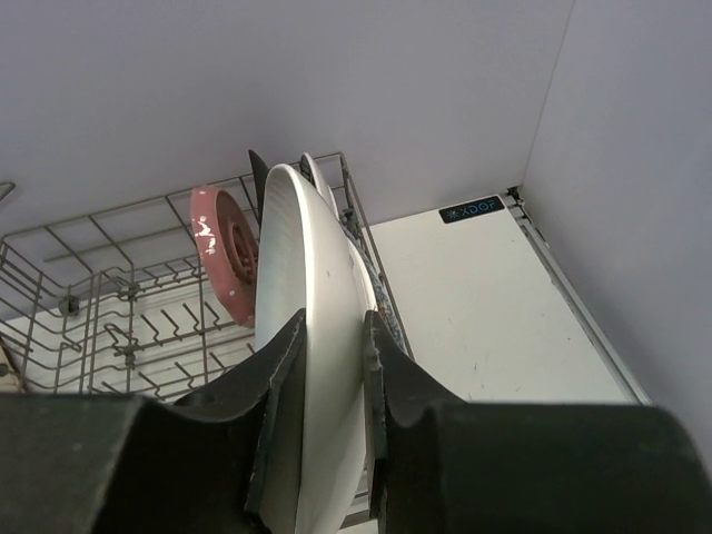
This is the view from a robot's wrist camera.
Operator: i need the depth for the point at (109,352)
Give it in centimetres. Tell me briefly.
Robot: About 64.8 cm.
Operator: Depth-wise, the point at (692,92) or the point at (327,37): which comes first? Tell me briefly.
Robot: The point at (692,92), it seems.
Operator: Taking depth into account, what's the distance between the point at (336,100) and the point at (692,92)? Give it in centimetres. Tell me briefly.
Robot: Looks like 38.4 cm.
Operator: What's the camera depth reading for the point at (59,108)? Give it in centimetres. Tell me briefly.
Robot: It's roughly 48.5 cm from the lens.
